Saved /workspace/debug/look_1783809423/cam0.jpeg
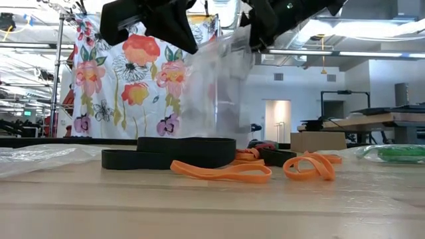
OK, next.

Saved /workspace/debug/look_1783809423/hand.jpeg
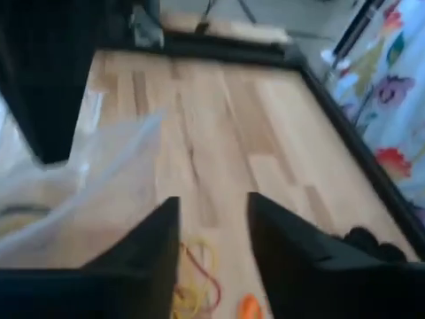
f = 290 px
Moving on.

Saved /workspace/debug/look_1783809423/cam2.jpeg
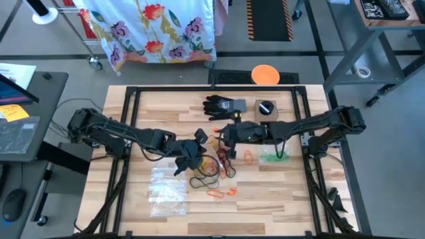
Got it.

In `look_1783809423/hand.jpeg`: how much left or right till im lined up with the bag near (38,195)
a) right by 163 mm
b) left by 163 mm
b
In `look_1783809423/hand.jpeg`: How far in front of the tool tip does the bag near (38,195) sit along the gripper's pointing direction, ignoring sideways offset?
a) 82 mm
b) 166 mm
b
